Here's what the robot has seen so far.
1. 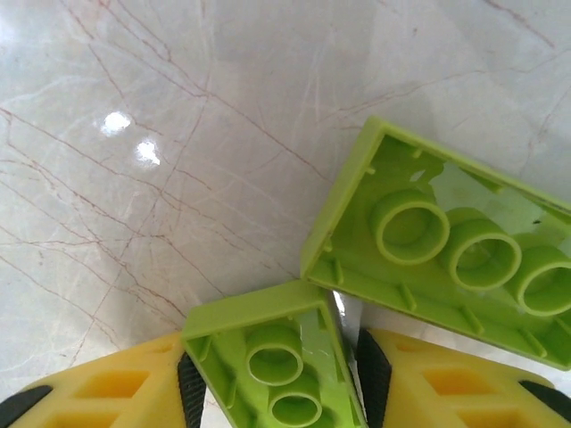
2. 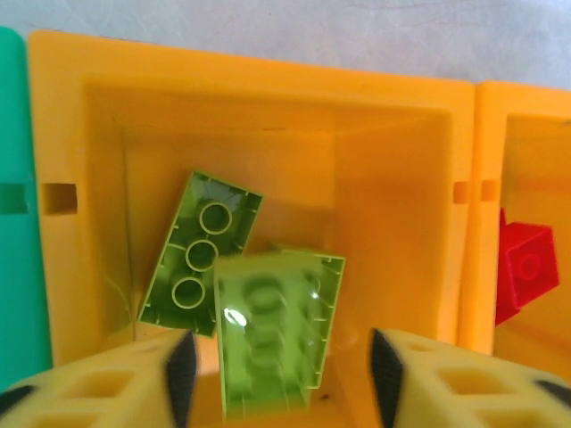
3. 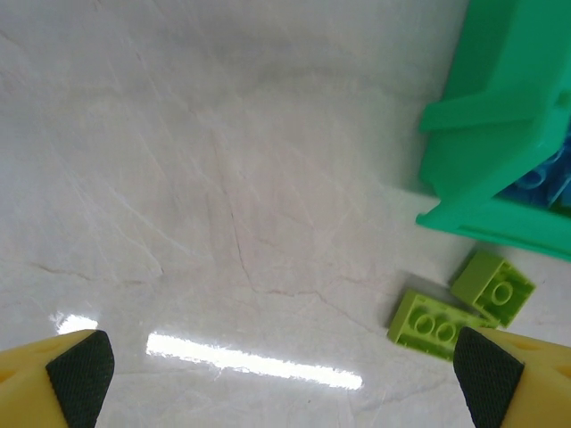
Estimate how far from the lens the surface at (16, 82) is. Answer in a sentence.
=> It's roughly 148 millimeters from the lens.
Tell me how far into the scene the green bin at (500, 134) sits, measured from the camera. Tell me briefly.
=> Somewhere near 139 millimeters.
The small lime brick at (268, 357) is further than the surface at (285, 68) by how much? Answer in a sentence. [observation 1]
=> The small lime brick at (268, 357) sits 22 millimeters further back.
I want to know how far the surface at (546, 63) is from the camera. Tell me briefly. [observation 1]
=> Somewhere near 63 millimeters.
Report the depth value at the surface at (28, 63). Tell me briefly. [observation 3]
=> Somewhere near 148 millimeters.
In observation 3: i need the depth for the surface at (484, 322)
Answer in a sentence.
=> It's roughly 207 millimeters from the lens.
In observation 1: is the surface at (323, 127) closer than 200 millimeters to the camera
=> yes
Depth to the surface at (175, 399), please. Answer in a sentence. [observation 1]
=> It's about 66 millimeters away.
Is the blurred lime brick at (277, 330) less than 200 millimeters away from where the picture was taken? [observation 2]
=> yes
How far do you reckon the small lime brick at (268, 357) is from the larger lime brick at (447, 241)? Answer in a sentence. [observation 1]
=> I get 49 millimeters.
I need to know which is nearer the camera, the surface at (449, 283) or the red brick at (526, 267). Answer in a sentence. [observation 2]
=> I'd say the surface at (449, 283).
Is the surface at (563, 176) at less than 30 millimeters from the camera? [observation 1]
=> no
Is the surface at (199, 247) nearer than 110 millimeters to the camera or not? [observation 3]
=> no
